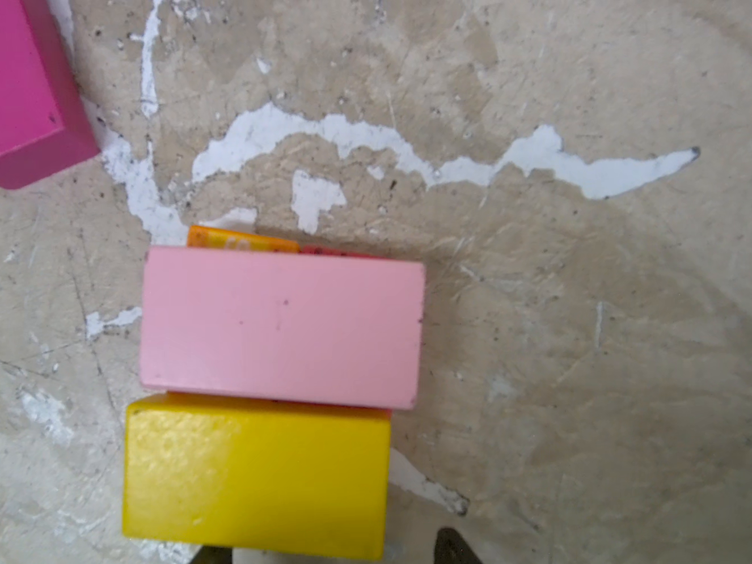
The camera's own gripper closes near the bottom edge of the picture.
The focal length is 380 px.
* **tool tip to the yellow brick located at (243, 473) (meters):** 0.031
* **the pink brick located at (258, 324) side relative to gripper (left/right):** left
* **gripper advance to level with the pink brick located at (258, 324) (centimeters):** 1.2
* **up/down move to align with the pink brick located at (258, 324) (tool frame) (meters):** 0.053 up
